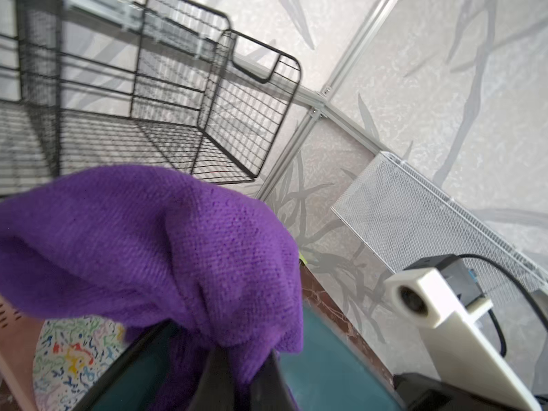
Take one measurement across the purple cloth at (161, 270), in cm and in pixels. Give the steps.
Physical size ≈ 7.6 cm
Edge pixels: (45, 185), (270, 351)
Apparent size = sqrt((270 - 45)^2 + (351 - 185)^2) = 280 px
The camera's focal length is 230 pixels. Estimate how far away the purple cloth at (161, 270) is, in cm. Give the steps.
Depth = focal length * physical size / apparent size = 230 * 7.6 / 280 = 6.2 cm
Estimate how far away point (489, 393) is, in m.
0.143
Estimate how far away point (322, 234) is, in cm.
77.1
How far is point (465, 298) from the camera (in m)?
0.152
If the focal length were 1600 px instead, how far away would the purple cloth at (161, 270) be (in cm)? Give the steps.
Depth = focal length * physical size / apparent size = 1600 * 7.6 / 280 = 43.4 cm
